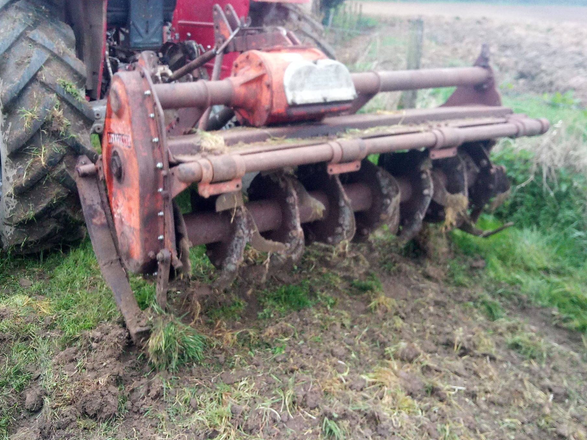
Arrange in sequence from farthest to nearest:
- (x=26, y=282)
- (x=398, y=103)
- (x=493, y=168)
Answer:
(x=398, y=103) > (x=493, y=168) > (x=26, y=282)

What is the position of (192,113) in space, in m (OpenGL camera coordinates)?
(-0.58, 0.61, -3.56)

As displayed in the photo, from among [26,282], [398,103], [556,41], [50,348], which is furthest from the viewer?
[556,41]

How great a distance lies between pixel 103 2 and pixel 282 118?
120 cm

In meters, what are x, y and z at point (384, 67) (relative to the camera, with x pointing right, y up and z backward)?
(1.12, 1.89, -7.78)

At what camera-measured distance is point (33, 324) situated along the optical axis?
9.60 ft

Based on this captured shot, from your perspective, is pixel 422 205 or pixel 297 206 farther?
pixel 422 205

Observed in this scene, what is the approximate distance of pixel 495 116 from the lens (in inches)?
151

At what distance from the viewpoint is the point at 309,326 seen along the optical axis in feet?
10.5

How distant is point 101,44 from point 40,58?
0.52 metres

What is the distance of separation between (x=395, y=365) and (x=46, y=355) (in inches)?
62.4

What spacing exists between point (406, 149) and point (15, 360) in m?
2.10

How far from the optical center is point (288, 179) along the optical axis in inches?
120

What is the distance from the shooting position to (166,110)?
3307mm

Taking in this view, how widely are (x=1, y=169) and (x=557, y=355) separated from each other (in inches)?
127

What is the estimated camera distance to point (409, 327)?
3343mm

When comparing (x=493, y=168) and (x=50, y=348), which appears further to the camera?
(x=493, y=168)

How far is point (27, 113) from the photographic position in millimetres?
2942

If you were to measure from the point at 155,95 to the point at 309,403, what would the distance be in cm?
141

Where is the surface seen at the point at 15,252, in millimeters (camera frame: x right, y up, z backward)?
(-1537, -181, -3414)

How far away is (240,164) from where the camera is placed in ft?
8.25

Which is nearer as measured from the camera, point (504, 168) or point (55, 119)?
point (55, 119)

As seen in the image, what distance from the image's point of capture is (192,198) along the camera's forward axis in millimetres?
3099
